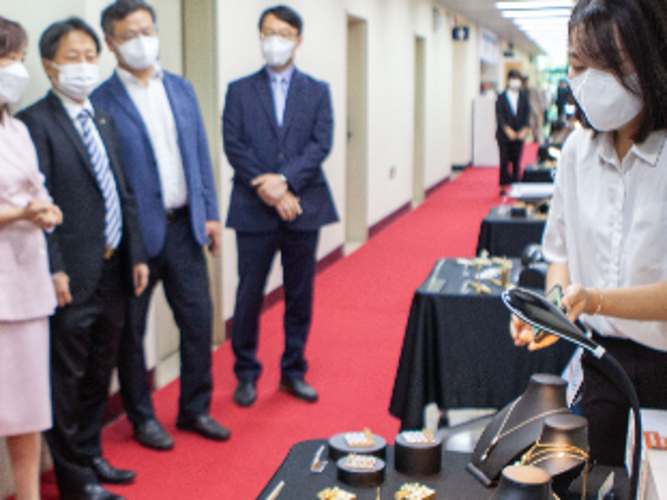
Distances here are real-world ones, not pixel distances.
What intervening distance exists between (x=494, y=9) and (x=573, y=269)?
13.8 metres

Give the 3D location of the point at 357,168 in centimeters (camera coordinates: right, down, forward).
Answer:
(21, -78, 903)

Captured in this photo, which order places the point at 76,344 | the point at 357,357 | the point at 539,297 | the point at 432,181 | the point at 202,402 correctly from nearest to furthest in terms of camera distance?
the point at 539,297
the point at 76,344
the point at 202,402
the point at 357,357
the point at 432,181

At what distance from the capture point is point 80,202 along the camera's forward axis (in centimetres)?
318

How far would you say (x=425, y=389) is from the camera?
3.36 meters

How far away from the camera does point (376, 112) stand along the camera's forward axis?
31.1 ft

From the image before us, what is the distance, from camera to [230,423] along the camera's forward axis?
416 centimetres

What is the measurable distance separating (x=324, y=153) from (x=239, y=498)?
179 centimetres

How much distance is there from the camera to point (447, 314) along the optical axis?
10.8 ft

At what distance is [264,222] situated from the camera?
14.5 ft

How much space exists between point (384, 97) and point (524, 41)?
51.0ft

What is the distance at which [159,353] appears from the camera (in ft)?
16.6

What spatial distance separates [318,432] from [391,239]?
5.64 m

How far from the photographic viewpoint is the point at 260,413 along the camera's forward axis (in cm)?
431

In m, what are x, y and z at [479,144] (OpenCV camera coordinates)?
(2.77, -2.02, 18.40)

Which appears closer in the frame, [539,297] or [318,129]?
[539,297]

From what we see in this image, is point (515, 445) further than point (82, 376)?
No

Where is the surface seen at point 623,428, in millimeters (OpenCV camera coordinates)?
(573, 356, 1929)

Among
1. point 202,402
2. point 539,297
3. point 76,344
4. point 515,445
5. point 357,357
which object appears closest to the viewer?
point 539,297

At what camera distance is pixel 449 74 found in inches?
590

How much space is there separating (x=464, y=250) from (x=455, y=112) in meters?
7.94

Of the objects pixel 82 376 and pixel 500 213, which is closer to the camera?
pixel 82 376

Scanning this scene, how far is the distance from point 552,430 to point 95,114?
228 centimetres
